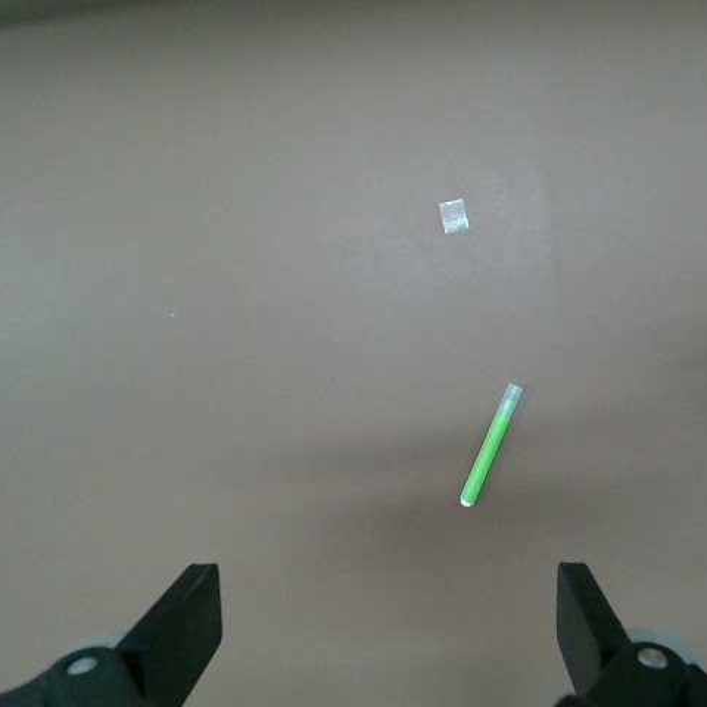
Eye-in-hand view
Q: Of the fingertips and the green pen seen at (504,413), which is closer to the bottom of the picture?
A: the fingertips
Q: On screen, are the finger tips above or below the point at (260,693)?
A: above
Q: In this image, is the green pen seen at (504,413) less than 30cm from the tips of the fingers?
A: nope
